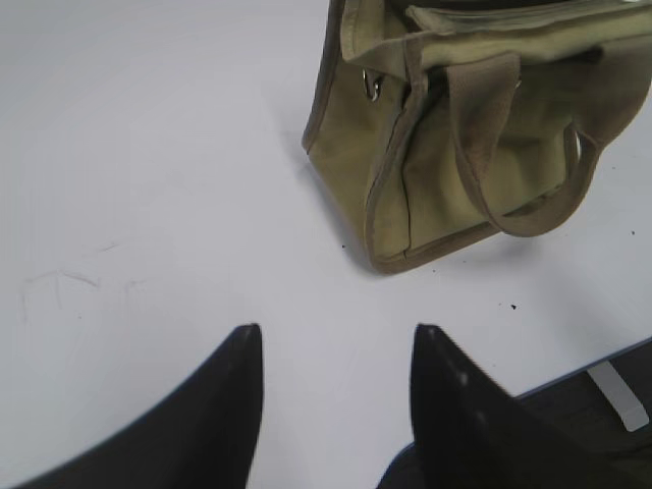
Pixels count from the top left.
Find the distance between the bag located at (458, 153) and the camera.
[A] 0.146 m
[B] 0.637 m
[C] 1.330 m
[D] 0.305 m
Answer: D
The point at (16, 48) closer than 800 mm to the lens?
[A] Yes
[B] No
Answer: A
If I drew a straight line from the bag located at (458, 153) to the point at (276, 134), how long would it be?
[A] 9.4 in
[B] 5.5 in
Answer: A
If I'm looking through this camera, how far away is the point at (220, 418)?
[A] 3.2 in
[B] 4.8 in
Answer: A
